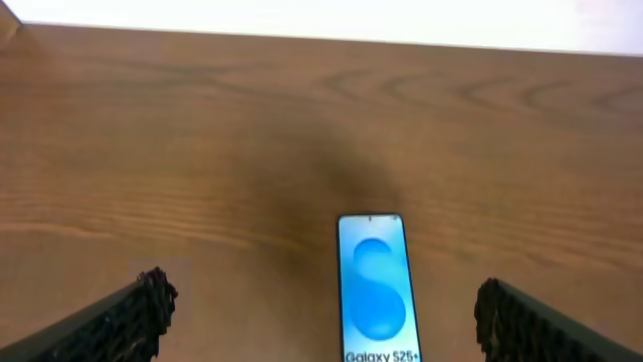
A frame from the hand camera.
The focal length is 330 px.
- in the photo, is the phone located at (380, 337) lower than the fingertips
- yes
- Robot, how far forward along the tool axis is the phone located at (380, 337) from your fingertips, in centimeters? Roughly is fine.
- 14 centimeters
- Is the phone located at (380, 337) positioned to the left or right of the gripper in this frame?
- right
